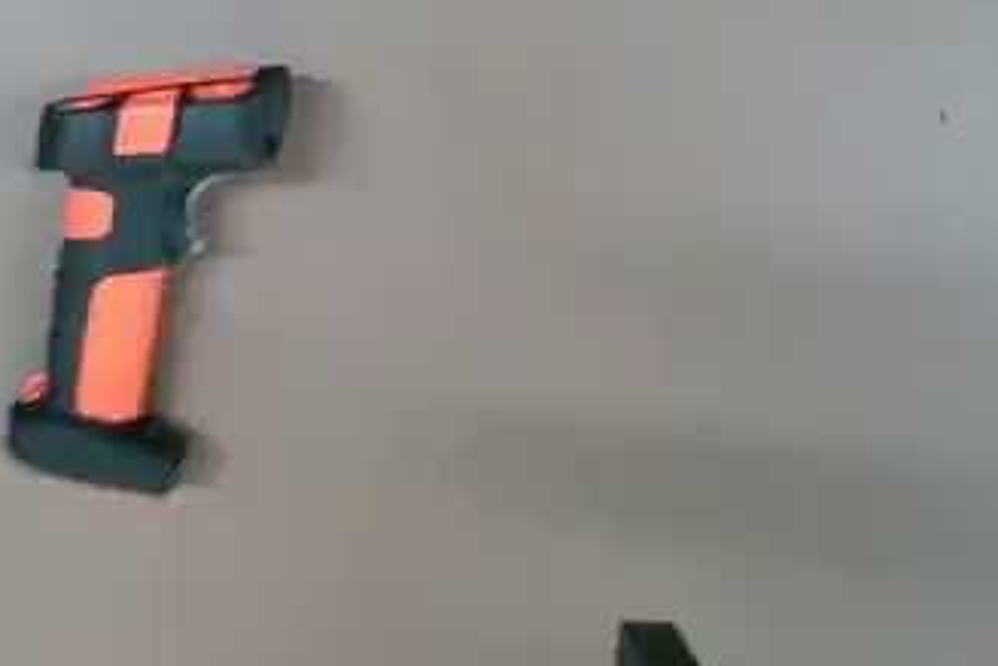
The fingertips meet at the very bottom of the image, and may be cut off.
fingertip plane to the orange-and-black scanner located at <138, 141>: 31.5 cm
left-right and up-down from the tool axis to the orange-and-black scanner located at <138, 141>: 7.5 cm to the left; 5.6 cm up
